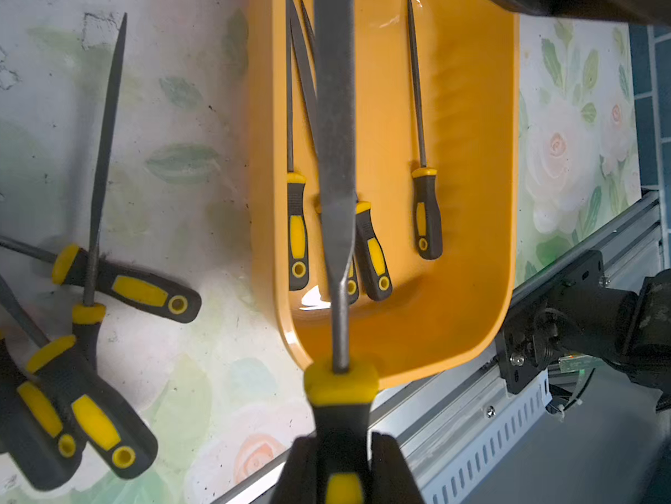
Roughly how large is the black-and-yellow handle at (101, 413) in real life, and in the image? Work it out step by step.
Real span: about 6.0 cm
Edge pixels: (45, 346), (147, 468)
Span in pixels = sqrt((147 - 45)^2 + (468 - 346)^2) = 159 px
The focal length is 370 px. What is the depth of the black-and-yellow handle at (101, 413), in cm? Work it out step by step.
Distance = focal length * real span / span in pixels = 370 * 6.0 / 159 = 14.0 cm
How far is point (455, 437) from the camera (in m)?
0.306
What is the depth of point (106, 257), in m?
0.169
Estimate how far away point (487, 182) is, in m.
0.243
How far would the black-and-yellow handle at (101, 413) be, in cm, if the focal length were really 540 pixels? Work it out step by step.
Distance = focal length * real span / span in pixels = 540 * 6.0 / 159 = 20.4 cm
